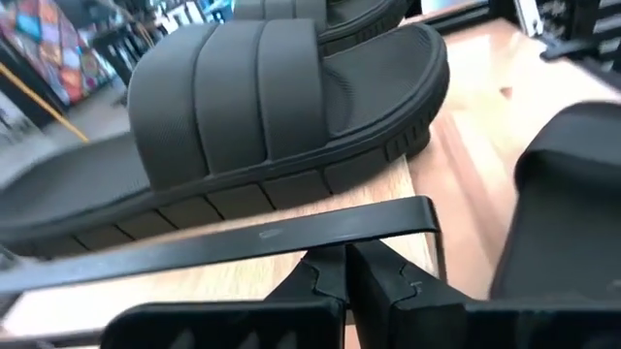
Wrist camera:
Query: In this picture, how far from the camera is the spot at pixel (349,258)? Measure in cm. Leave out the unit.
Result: 8.5
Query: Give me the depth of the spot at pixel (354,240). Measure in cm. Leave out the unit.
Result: 7.9
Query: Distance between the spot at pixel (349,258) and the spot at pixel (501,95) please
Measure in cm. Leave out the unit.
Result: 33.5
